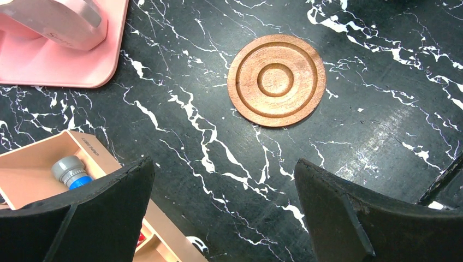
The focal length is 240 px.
With the peach desk organizer at pixel (26, 176) as the reference, is the ringed brown coaster at pixel (277, 76) to its left or right in the image? -> right
Assuming the peach desk organizer at pixel (26, 176) stays put, should the ringed brown coaster at pixel (277, 76) be carried down or up in the picture to reach it? -> down
